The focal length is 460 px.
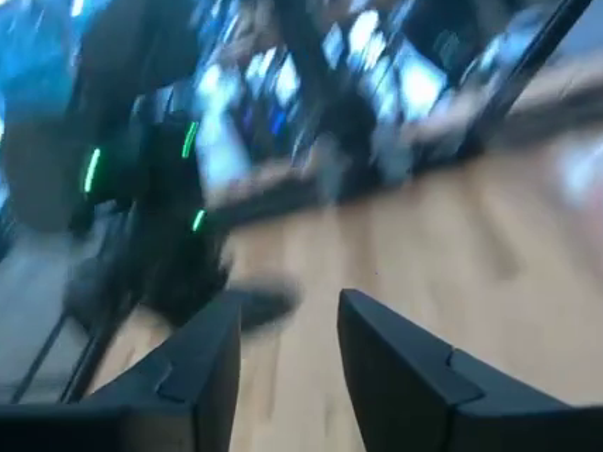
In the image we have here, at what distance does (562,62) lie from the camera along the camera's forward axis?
55.9cm

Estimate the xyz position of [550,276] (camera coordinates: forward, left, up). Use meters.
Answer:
(0.432, -0.221, -0.045)

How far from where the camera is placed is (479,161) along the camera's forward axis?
2.008 ft

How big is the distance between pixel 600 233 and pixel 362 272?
8.92 inches

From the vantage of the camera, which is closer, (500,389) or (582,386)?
(500,389)

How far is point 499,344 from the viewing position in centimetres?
39.6

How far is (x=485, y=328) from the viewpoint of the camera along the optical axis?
41.2cm

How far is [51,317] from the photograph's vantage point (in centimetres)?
242.6

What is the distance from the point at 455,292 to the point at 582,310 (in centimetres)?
10.2

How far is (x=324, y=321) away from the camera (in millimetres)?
485

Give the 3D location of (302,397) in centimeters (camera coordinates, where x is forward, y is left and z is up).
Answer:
(42.0, 0.0, -15.7)

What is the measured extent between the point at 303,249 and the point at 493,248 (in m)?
0.225

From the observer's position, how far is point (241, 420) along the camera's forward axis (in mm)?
422

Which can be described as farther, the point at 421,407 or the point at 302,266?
the point at 302,266

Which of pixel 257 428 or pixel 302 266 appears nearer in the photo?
pixel 257 428

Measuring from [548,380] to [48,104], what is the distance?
0.385 m

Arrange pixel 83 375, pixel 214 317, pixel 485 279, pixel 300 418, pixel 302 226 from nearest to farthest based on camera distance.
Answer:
pixel 214 317 < pixel 300 418 < pixel 485 279 < pixel 83 375 < pixel 302 226

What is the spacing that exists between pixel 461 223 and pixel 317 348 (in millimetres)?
217

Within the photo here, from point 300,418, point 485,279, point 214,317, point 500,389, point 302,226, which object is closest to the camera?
point 500,389

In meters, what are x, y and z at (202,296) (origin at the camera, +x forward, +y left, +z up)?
(0.291, 0.065, -0.046)

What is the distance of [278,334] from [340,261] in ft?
0.394

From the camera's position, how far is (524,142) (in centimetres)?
59.9

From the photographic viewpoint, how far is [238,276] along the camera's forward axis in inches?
23.87
